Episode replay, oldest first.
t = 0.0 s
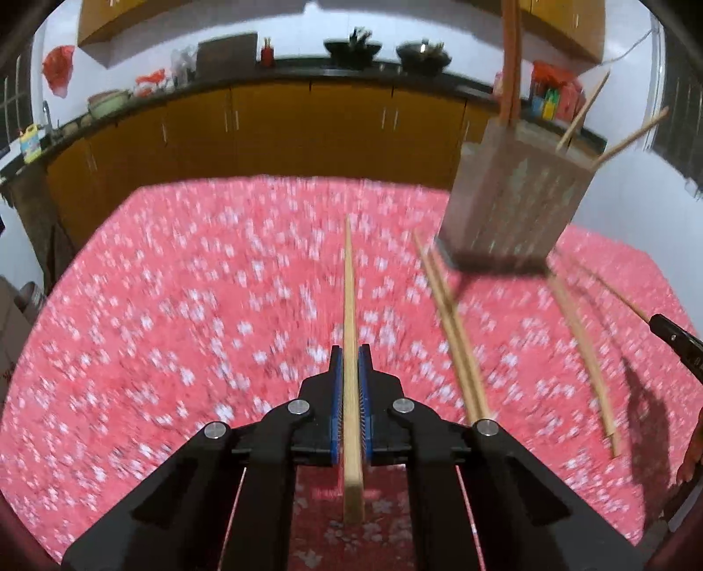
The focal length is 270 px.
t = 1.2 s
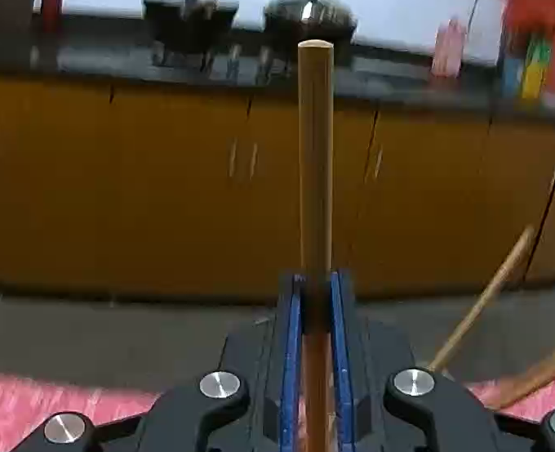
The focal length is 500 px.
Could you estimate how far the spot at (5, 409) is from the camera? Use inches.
16.1
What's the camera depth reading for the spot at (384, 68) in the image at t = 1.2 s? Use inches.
72.9
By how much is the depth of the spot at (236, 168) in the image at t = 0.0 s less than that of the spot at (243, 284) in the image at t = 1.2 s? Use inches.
15.0
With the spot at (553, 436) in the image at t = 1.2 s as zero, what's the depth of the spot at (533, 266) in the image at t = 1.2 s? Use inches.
70.6
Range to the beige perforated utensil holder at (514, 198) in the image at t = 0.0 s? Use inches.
7.3
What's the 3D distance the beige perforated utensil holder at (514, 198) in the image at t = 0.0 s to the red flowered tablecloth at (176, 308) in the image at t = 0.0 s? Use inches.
11.4
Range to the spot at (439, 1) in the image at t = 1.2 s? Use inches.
73.0
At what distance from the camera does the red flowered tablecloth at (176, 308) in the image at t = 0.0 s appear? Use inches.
7.3
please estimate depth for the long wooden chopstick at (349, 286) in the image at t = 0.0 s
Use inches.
6.5
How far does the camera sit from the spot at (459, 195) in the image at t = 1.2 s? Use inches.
63.7
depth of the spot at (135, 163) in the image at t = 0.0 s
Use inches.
42.1
